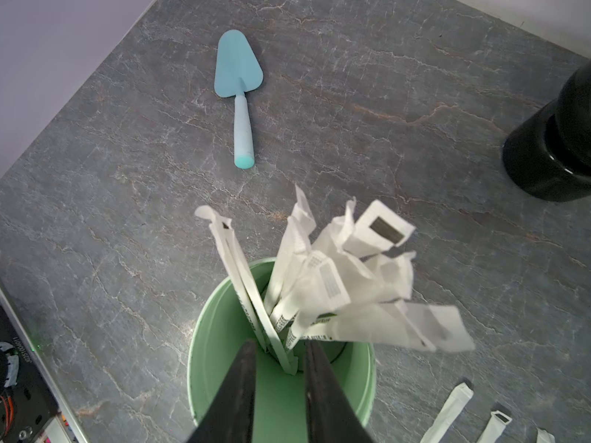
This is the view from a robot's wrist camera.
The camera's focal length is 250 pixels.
Question: How far would I have to move to get from the spot at <527, 155> to the blue trowel at <239, 80> in a straight line?
Answer: 13.6 inches

Question: How far is the spot at <521, 172> from me, looking through this camera?
Answer: 10.9 inches

Question: How far away from the viewer does the spot at <527, 155> sit?
Answer: 10.4 inches

Question: Depth of the spot at <431, 216> from the viewer?
Answer: 11.5 inches

Question: how far the spot at <485, 252> from the spot at <521, 172>
Answer: 3.3 inches

